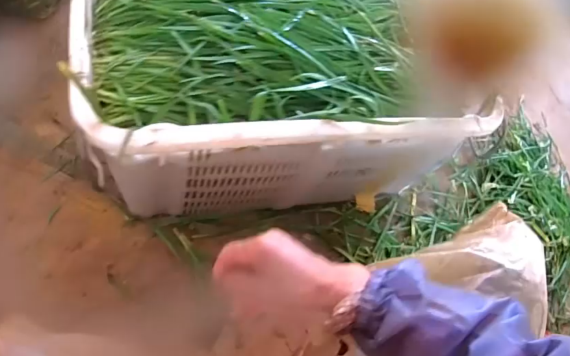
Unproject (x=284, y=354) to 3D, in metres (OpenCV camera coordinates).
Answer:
(0.009, 0.238, 0.541)

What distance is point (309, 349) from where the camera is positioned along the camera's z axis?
1.752ft

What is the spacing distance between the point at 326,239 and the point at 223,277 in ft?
1.501

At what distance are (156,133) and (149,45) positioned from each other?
215mm

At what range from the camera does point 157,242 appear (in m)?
0.732

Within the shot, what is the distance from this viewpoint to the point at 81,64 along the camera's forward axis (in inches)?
18.97

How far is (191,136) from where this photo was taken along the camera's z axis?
478 millimetres

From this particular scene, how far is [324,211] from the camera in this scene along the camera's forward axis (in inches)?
34.12

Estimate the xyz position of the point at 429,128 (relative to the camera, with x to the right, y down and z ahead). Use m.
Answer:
(0.217, -0.074, 0.589)

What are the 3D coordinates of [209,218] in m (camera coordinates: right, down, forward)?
(-0.145, 0.078, 0.792)

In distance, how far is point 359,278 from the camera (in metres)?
0.374

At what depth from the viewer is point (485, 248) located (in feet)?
1.477

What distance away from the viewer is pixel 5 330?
1.014ft

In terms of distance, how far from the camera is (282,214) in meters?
0.854
